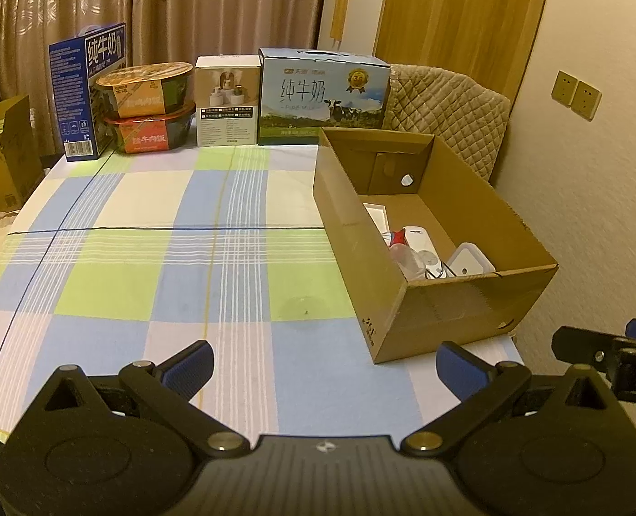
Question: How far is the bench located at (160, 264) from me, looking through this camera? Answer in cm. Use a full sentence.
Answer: The range from the camera to the bench located at (160, 264) is 43.4cm.

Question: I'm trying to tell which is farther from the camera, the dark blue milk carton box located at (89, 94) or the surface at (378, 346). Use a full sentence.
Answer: Between the dark blue milk carton box located at (89, 94) and the surface at (378, 346), the greater distance from the camera belongs to the dark blue milk carton box located at (89, 94).

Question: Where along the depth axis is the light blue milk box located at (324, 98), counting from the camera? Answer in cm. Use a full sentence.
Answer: The depth of the light blue milk box located at (324, 98) is 66.6cm.

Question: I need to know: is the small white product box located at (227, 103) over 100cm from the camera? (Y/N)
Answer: N

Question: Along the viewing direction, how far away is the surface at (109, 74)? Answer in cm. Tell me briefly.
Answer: The surface at (109, 74) lies at roughly 54.2cm from the camera.

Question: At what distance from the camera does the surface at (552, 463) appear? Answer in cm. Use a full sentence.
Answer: Relative to the camera, the surface at (552, 463) sits at a depth of 4.3cm.

